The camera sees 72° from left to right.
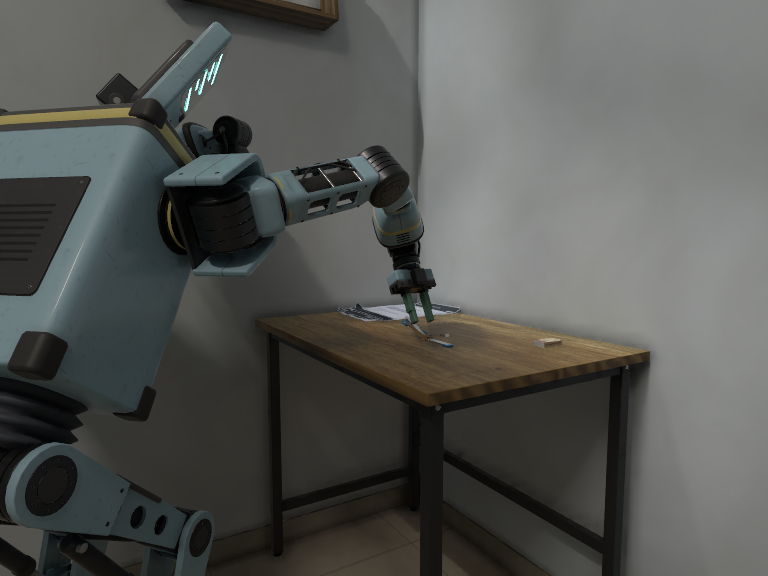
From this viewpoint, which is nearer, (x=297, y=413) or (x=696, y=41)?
(x=696, y=41)

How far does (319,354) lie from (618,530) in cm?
79.2

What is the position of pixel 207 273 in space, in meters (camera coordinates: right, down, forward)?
(-0.299, -0.025, 0.895)

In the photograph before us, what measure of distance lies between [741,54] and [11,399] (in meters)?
1.32

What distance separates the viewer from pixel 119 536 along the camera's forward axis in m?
0.89

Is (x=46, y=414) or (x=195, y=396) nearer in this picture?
(x=46, y=414)

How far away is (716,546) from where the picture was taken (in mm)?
1070

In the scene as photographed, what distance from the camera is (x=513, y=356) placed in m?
1.11

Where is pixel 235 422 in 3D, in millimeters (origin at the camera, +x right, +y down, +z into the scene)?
(-455, 412, 1618)

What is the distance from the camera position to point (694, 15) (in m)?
1.05

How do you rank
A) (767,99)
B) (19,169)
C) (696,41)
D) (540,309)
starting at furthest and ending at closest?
(540,309) → (696,41) → (767,99) → (19,169)

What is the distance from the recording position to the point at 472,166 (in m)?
1.64

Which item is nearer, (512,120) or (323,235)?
(512,120)

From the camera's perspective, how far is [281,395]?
168.9 centimetres

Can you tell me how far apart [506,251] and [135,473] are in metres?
1.23

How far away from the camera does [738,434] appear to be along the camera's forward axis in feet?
3.36

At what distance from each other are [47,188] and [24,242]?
0.314 feet

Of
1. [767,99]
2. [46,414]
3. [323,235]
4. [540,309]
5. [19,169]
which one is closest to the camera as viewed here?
[46,414]

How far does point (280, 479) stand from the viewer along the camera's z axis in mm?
1635

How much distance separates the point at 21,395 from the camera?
702 mm

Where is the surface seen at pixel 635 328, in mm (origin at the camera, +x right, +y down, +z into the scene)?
(570, 92, 1197)

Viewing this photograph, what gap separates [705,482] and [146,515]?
1.08 metres

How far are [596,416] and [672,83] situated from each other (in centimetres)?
77.2
